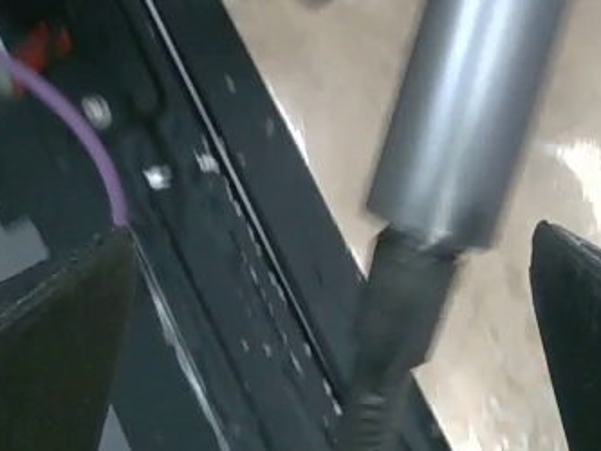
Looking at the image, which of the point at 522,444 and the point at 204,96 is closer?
the point at 522,444

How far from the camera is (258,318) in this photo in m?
0.376

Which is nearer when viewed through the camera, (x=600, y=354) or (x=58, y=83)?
(x=600, y=354)

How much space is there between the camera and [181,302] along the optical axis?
1.263 ft

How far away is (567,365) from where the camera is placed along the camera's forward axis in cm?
12.1

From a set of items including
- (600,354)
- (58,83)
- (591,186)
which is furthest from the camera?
(58,83)

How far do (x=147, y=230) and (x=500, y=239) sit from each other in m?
0.186

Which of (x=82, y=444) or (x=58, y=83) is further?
(x=58, y=83)

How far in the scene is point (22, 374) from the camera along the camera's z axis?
9.8 cm

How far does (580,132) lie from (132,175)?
23.4cm

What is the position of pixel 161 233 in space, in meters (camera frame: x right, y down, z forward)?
(-0.074, 0.004, 0.387)

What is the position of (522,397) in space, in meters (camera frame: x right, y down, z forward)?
(0.108, 0.084, 0.350)

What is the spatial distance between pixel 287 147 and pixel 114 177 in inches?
3.61

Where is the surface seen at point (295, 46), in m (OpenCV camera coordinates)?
(-0.003, -0.096, 0.372)

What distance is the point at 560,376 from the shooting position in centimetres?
12.6

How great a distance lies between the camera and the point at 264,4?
37.6 cm

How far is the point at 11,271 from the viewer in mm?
404

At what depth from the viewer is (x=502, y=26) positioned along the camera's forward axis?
0.504 feet

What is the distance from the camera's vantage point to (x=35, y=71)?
0.395 metres

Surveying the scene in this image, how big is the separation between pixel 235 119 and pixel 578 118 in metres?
0.178

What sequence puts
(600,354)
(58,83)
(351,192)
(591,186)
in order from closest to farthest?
(600,354), (591,186), (351,192), (58,83)

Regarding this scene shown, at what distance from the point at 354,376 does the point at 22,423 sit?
0.322ft

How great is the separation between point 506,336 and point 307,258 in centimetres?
10.7
